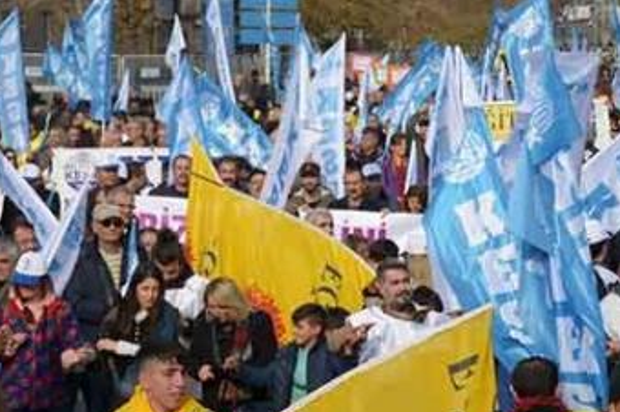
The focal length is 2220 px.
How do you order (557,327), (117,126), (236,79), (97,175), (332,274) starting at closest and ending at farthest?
(557,327)
(332,274)
(97,175)
(117,126)
(236,79)

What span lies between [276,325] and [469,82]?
481 cm

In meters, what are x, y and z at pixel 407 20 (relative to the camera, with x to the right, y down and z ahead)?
(3.49, -6.62, 79.16)

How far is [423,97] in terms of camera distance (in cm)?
2452

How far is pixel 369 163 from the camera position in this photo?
20.3 meters

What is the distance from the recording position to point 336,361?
10030mm

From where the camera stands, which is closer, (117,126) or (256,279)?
(256,279)

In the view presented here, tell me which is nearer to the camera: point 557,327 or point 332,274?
point 557,327

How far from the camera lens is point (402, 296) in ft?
34.4

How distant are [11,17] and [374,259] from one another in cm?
1061

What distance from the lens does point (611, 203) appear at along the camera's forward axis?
15.3 metres

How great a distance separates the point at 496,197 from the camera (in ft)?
32.6

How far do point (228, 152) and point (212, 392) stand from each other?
9.16 metres

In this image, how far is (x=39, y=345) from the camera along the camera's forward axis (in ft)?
33.5

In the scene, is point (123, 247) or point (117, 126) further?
point (117, 126)

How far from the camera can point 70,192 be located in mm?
17730

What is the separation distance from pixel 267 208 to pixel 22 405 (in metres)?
2.03

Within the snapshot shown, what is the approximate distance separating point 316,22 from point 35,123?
48083 mm

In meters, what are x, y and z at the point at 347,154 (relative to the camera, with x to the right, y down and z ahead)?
(0.35, -0.49, 20.79)

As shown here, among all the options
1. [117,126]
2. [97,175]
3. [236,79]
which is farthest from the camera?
[236,79]

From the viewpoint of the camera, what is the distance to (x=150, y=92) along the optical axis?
3858 centimetres

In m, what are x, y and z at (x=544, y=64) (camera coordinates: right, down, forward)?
(1.13, -0.68, 10.71)

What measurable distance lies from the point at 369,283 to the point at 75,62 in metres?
17.5
